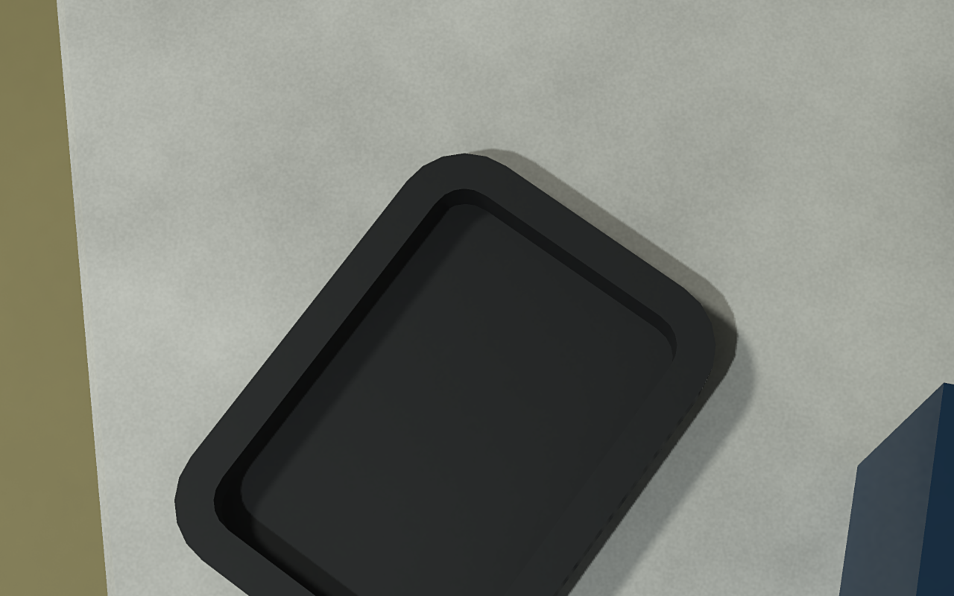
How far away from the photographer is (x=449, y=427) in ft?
1.178

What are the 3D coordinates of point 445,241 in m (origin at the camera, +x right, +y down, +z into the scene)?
(-0.006, -0.012, 0.369)

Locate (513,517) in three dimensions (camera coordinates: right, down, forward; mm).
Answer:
(7, 43, 354)

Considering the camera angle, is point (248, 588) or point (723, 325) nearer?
point (248, 588)

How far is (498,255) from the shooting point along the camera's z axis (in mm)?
368

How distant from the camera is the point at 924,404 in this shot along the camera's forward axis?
29.9 centimetres

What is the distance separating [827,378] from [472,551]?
0.079 m

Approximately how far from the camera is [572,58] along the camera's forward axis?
38.3 centimetres

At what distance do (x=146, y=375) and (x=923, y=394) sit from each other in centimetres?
15.6

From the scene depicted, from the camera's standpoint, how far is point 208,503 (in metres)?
0.346

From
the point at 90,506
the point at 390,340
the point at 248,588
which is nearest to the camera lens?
the point at 248,588

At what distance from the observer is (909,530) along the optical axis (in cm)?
29.2

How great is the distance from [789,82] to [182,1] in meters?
0.130

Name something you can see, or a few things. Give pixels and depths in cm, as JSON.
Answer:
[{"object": "tray", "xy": [450, 404], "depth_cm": 36.0}]

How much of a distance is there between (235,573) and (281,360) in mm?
42

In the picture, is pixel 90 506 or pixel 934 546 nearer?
pixel 934 546

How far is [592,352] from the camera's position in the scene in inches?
14.27

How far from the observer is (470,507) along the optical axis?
0.355 m
